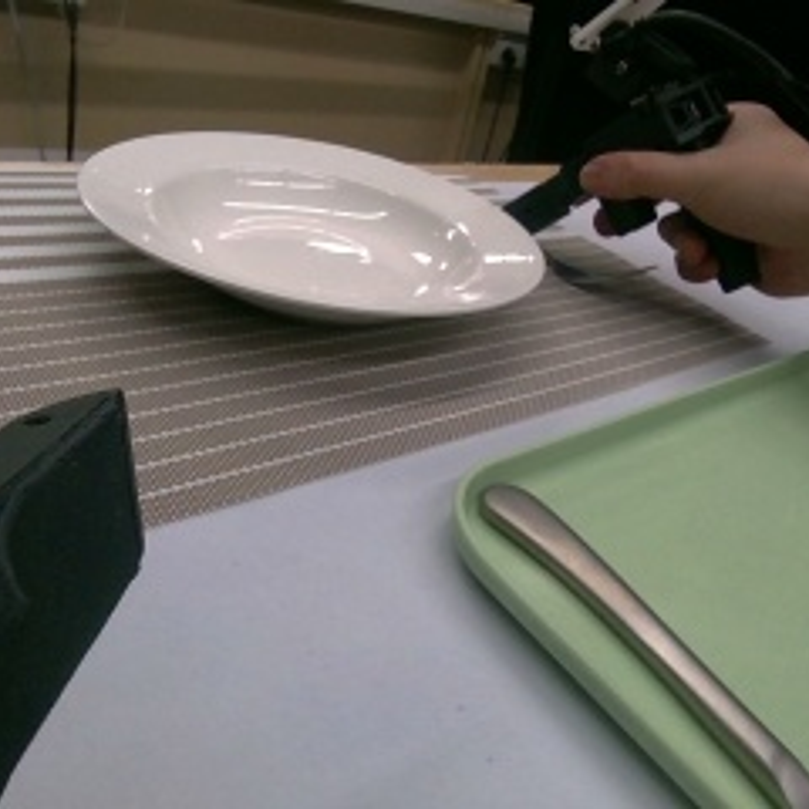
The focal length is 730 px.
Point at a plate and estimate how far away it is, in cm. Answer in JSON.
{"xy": [315, 220], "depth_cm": 39.7}
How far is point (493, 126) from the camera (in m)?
2.130
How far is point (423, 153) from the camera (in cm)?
203.7
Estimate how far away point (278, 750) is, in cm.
15.7
